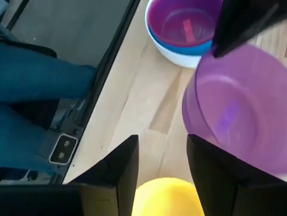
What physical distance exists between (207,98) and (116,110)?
0.604ft

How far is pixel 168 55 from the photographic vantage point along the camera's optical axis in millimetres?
299

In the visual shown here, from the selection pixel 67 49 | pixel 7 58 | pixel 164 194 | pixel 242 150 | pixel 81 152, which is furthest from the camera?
pixel 67 49

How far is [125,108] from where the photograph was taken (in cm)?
33.4

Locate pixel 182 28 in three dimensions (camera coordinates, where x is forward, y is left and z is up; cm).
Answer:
(34.1, -6.9, 14.0)

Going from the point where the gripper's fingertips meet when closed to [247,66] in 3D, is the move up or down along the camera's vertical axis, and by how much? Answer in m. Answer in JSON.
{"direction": "up", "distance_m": 0.060}

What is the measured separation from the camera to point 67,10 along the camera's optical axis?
1.691m

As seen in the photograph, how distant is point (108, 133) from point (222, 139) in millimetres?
199

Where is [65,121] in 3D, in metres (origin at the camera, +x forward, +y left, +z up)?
(0.304, 0.121, -0.021)

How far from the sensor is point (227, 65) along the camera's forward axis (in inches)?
7.56

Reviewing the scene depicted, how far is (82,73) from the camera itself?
2.347 ft

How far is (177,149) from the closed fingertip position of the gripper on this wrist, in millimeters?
196

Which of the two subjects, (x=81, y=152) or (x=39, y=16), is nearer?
(x=81, y=152)

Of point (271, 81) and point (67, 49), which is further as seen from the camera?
point (67, 49)

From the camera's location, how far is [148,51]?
0.361m

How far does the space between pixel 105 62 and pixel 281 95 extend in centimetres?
29.0

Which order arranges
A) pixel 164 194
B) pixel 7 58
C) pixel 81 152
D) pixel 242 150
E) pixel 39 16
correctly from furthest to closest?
pixel 39 16, pixel 7 58, pixel 81 152, pixel 164 194, pixel 242 150

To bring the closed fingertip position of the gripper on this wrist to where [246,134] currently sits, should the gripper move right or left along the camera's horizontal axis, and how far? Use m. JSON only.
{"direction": "right", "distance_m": 0.085}

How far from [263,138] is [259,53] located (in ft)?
0.267

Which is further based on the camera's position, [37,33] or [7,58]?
[37,33]

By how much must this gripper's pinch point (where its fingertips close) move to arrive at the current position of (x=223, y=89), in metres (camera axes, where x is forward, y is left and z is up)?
(0.086, -0.069, 0.038)

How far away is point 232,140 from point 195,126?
0.040 metres

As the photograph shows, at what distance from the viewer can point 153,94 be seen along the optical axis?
13.06 inches

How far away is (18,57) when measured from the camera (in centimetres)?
66.9

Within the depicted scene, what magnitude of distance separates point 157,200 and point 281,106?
197 millimetres

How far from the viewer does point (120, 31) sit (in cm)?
39.2

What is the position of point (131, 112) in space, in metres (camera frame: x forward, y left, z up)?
(0.329, 0.019, -0.008)
